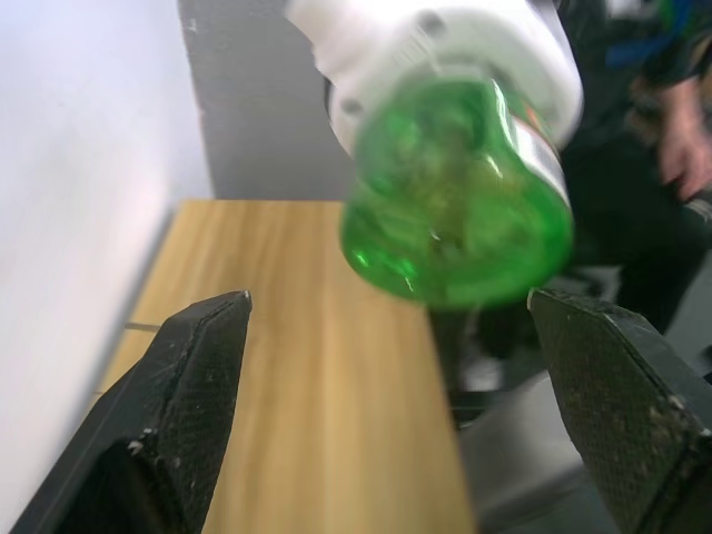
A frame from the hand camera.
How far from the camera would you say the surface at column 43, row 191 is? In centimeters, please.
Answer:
29.5
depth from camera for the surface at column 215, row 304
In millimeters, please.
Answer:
87
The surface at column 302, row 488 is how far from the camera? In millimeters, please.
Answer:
315
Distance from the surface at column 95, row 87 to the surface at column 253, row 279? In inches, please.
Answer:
8.9
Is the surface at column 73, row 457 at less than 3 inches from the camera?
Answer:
yes
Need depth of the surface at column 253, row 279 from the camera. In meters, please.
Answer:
0.475
